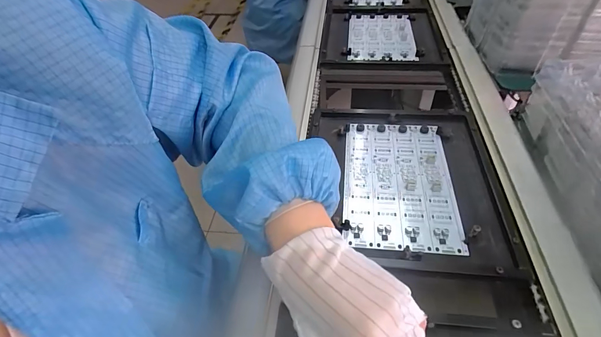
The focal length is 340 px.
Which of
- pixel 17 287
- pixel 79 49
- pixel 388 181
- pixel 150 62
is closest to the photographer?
pixel 17 287

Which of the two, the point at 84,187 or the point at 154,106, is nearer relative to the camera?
the point at 84,187

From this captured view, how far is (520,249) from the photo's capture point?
341 millimetres

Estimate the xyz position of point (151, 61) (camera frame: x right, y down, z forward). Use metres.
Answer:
(-0.117, -0.084, 0.266)

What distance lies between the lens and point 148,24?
281mm

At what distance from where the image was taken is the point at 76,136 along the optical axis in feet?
0.69

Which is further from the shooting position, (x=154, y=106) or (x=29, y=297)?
(x=154, y=106)

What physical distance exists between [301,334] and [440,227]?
215 mm

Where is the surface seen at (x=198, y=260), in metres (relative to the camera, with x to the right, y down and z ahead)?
(-0.101, 0.091, 0.338)

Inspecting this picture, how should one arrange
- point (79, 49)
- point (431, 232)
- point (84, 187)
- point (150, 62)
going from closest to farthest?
point (79, 49) < point (84, 187) < point (150, 62) < point (431, 232)

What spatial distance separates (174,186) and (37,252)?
4.22 inches

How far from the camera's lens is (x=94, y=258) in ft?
0.70

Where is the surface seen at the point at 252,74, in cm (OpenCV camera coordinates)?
(-4.9, -9.5, 34.3)

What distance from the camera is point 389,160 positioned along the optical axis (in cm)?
45.4

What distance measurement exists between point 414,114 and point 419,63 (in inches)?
6.33

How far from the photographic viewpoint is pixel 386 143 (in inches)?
18.77

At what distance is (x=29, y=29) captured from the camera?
7.12 inches

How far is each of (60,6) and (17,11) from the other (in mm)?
21

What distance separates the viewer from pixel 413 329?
23.7 cm

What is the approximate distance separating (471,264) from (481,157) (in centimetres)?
16.4

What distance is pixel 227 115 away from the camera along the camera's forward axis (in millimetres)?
317

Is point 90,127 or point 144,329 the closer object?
point 90,127

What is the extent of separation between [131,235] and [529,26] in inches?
23.96
